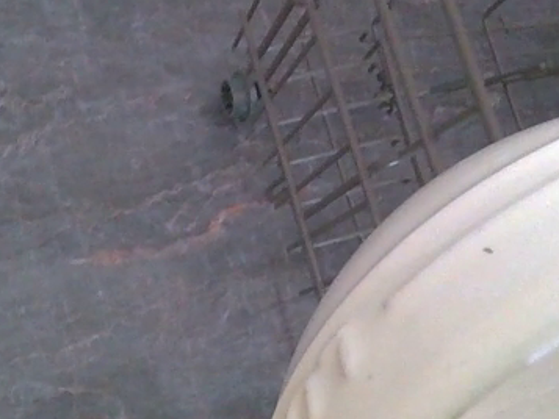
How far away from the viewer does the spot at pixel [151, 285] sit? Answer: 40.3 cm.
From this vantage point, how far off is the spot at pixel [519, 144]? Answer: 7.2 cm.
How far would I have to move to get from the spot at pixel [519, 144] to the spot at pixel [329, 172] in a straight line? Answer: 39.7 cm.
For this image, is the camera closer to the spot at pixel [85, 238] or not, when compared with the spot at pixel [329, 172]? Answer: Yes.
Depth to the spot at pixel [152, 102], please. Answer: 43.8 cm.
